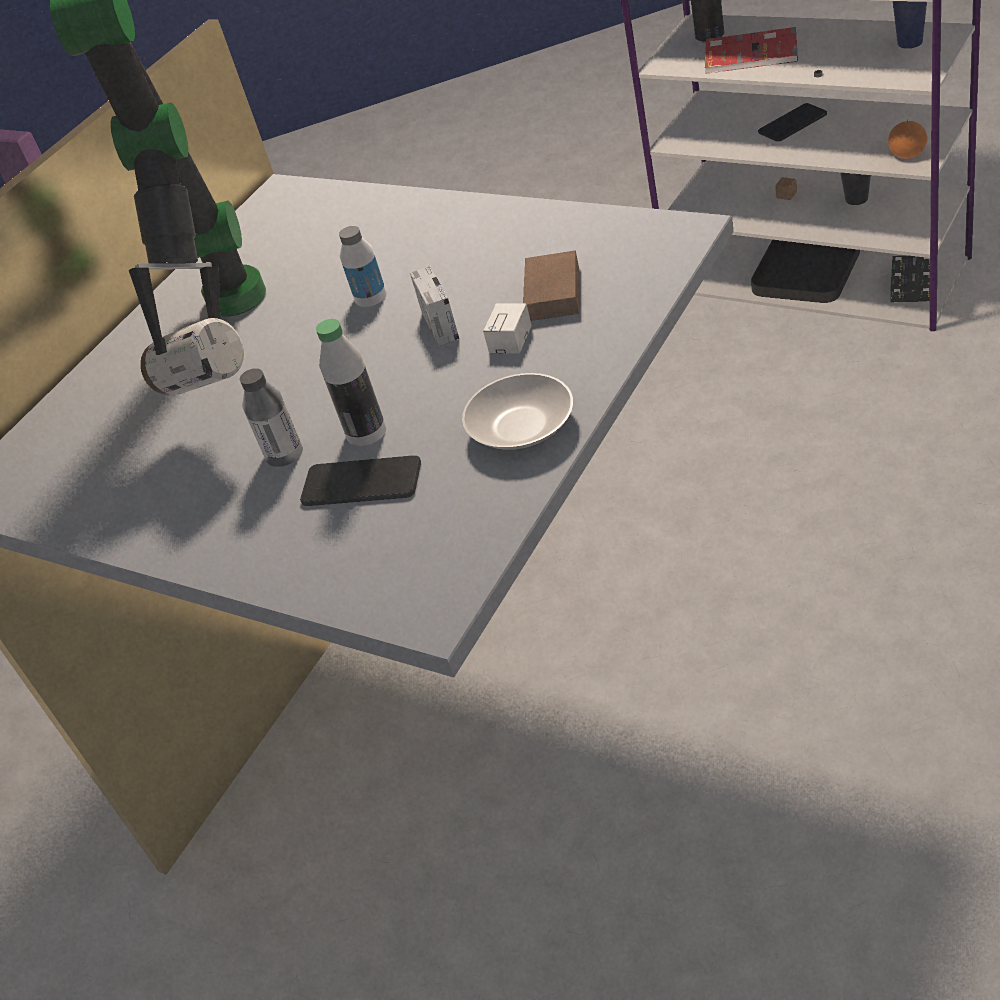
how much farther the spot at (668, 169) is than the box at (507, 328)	2.03 meters
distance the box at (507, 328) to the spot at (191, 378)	0.41 meters
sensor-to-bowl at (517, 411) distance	1.70 meters
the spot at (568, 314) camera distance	1.83 meters
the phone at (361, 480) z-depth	1.66 meters
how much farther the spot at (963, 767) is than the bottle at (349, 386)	0.59 meters
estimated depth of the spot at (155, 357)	1.71 meters
